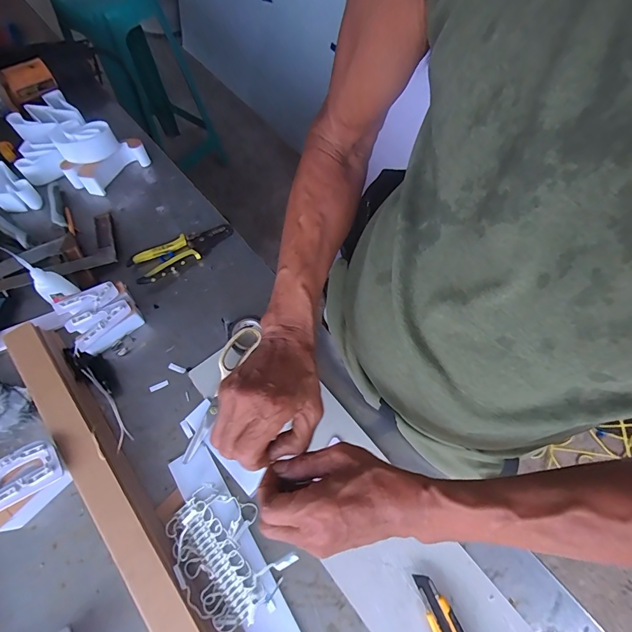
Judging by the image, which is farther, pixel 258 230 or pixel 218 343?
pixel 258 230

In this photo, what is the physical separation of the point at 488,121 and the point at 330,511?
0.275m

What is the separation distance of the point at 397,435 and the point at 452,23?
439mm

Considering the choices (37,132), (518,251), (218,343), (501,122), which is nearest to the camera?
(501,122)

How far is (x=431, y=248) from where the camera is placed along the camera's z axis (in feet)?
0.998

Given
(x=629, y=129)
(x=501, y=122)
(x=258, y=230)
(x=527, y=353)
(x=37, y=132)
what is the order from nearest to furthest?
(x=629, y=129)
(x=501, y=122)
(x=527, y=353)
(x=37, y=132)
(x=258, y=230)

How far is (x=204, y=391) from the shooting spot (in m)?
0.509

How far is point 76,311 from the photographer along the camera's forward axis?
51.2cm

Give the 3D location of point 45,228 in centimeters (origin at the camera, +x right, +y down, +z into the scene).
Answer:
(-46.2, -15.0, 62.2)

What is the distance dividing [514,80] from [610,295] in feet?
0.420

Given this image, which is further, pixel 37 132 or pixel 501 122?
pixel 37 132

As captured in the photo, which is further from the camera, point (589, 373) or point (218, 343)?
point (218, 343)

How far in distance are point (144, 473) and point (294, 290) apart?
0.320 metres

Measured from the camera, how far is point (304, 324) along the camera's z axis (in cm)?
35.1

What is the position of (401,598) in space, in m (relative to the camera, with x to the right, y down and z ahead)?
(0.096, 0.321, 0.413)

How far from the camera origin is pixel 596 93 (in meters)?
0.160

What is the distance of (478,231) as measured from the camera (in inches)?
9.52

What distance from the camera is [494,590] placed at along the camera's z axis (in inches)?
16.36

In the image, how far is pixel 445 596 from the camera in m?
0.414

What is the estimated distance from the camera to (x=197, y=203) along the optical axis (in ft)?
2.174

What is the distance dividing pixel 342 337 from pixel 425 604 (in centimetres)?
30.8

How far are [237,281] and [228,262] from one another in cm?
4.4

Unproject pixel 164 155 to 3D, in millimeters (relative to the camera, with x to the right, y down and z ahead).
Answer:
(-294, -311, 706)
